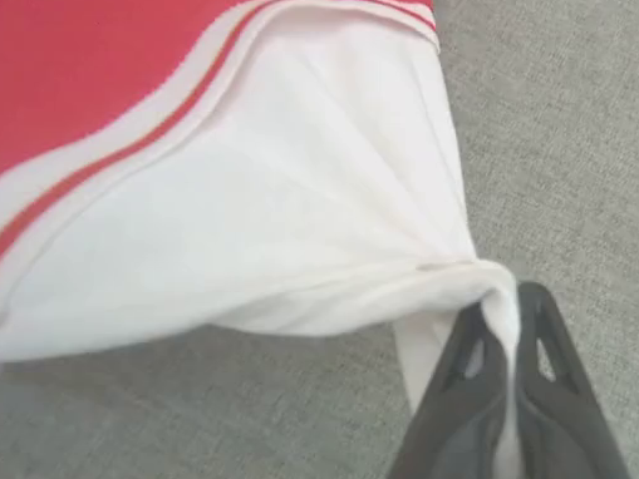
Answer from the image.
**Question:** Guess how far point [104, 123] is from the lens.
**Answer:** About 187 mm.

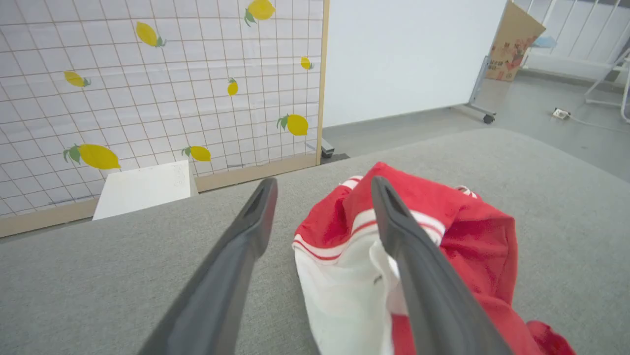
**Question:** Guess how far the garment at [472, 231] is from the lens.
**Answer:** About 176 mm.

